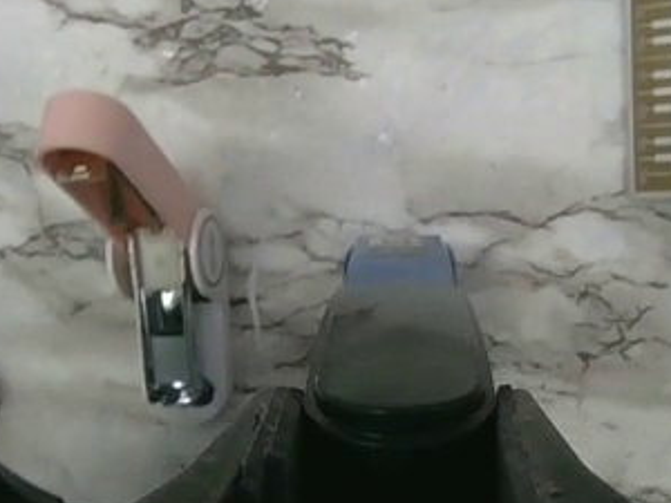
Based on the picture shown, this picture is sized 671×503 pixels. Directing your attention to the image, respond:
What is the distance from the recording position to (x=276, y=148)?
296 millimetres

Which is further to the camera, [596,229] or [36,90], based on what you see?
[36,90]

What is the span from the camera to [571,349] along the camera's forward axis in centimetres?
28.0

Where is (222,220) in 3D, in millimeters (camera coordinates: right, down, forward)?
(-33, -9, 301)

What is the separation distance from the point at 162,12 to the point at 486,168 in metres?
0.109

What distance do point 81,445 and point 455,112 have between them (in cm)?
15.8

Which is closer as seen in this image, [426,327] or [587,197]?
[426,327]

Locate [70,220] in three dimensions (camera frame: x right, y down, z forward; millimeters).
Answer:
(-81, -9, 312)

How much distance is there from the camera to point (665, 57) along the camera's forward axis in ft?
0.855

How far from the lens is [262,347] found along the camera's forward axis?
0.301m

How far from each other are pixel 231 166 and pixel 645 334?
13.3 centimetres

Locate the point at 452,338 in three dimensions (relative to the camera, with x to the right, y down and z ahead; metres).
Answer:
(0.019, 0.014, 0.151)

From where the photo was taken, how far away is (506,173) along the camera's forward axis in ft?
0.923

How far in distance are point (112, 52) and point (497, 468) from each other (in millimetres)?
216

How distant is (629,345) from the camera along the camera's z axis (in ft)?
0.908

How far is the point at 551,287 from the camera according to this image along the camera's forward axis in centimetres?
28.1

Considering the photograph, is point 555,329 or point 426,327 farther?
point 555,329

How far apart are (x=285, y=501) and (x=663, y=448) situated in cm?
18.4

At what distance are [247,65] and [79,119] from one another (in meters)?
0.074

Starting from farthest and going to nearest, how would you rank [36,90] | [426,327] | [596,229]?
1. [36,90]
2. [596,229]
3. [426,327]

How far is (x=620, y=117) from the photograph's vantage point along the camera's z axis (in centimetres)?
27.3

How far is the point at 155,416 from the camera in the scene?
0.310 metres

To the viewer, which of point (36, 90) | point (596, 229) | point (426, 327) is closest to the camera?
point (426, 327)
